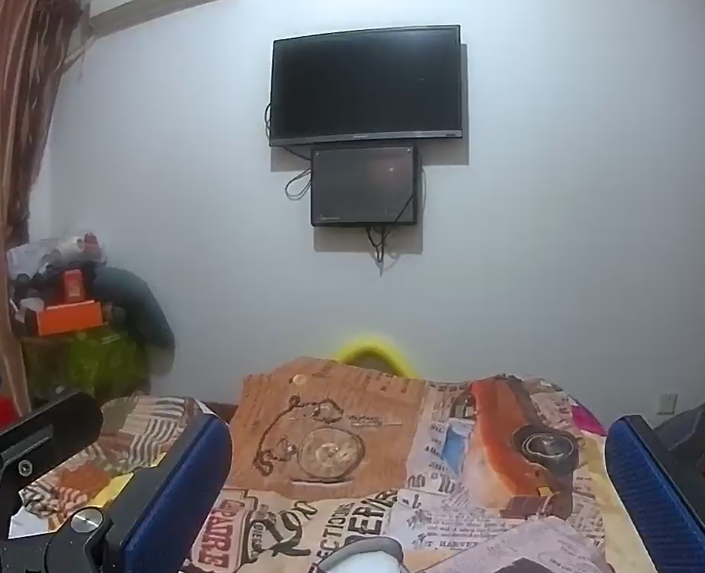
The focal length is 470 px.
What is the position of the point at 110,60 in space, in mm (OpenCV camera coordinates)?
(-1249, -1114, 1960)

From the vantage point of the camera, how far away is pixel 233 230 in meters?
1.88

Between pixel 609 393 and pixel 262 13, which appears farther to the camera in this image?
pixel 262 13

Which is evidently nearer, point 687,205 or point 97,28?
point 687,205

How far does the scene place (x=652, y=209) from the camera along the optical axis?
1.49 meters

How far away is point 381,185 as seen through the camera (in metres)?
1.65

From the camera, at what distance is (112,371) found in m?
1.74

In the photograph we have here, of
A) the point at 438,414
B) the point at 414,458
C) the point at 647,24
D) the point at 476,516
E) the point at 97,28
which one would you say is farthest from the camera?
the point at 97,28

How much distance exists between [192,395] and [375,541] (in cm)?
172.5

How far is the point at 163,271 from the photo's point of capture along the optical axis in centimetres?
197.9

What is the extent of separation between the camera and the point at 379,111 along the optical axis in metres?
1.62

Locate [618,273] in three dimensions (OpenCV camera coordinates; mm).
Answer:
(978, -53, 1555)

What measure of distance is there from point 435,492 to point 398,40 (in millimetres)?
1511

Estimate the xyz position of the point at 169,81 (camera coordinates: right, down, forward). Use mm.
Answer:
(-849, -910, 1888)

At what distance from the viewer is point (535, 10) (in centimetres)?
149.7

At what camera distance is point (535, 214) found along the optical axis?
160.5 centimetres

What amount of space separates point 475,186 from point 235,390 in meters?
1.28

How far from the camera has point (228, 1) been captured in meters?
1.78

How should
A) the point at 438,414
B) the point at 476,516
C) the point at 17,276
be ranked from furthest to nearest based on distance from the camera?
the point at 17,276 > the point at 438,414 > the point at 476,516

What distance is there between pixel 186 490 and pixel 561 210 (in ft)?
5.62

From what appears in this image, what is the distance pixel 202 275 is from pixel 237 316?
0.769ft

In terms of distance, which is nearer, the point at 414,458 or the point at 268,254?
the point at 414,458

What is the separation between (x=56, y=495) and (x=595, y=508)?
108.2 cm
